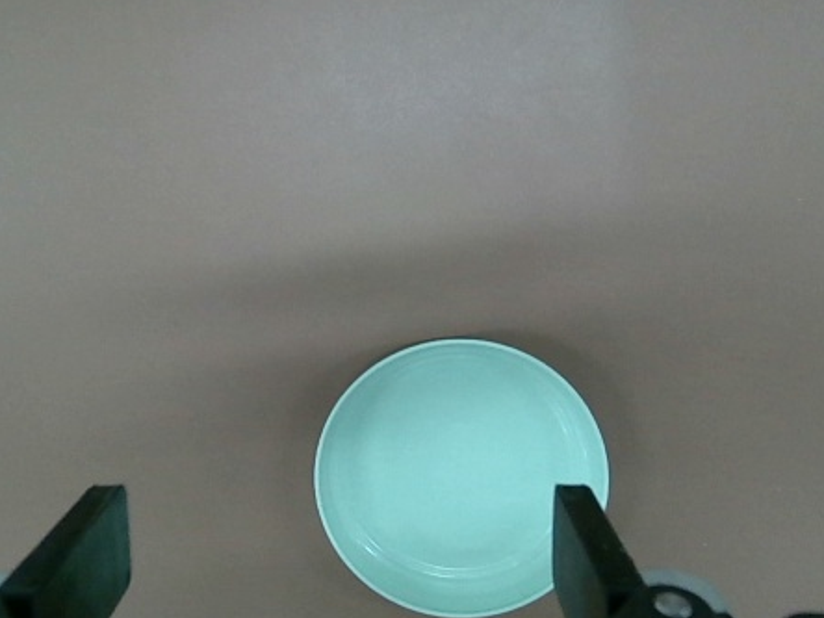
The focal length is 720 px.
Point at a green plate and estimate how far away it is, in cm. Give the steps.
Position in the image: (446, 451)
Edge pixels: (381, 594), (531, 358)
Apparent span = sqrt((531 - 381)^2 + (594 - 358)^2) = 280 px
Real span: about 19.1 cm
Depth = focal length * real span / apparent span = 720 * 19.1 / 280 = 49.1 cm
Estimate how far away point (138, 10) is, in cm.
47.5
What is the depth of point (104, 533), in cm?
13.7
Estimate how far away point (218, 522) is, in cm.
51.5
